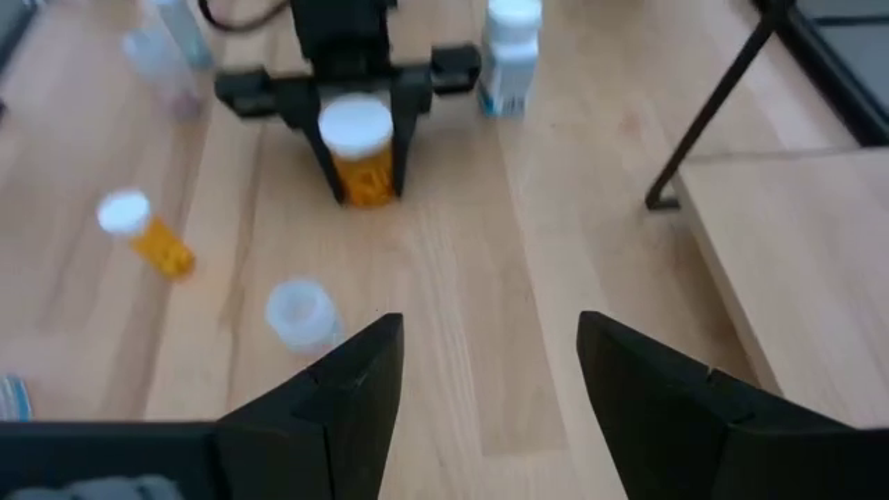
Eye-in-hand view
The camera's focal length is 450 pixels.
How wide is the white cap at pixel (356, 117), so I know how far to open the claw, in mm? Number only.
45
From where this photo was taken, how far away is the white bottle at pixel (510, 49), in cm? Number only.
32.9
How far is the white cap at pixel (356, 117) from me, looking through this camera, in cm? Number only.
28.8
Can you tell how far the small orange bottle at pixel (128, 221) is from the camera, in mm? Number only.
242
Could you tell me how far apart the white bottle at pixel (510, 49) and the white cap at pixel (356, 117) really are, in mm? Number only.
129
